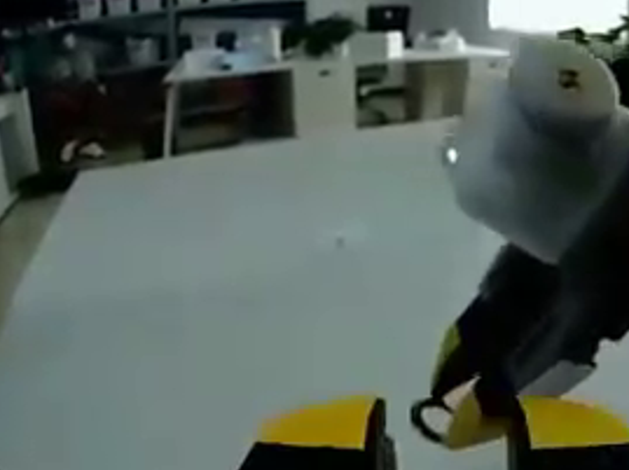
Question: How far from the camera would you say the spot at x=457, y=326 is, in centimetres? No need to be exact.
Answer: Estimated at 27 centimetres.

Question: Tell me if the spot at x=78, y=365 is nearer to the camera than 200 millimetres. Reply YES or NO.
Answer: NO

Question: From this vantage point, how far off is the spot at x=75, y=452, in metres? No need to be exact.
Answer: 0.37 metres from the camera.

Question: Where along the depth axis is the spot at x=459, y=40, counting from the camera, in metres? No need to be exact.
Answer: I'd say 3.44 metres.

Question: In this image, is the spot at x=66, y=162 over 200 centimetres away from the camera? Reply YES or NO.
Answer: YES

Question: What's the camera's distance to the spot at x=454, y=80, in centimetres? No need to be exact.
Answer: Close to 333 centimetres.

